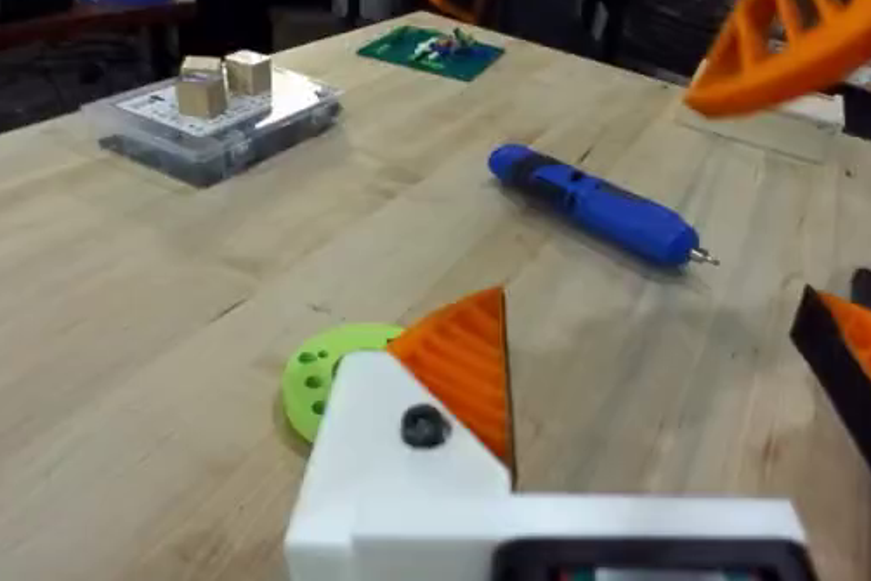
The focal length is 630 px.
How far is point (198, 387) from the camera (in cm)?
34.3
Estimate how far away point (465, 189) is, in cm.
56.2
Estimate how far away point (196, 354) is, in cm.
36.2
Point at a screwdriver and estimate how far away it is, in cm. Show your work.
Location: (597, 205)
Edges: (491, 152), (705, 259)
Apparent span = sqrt((705 - 491)^2 + (259 - 152)^2) = 239 px
True span: about 20.9 cm
Distance = focal length * true span / apparent span = 630 * 20.9 / 239 = 55.1 cm
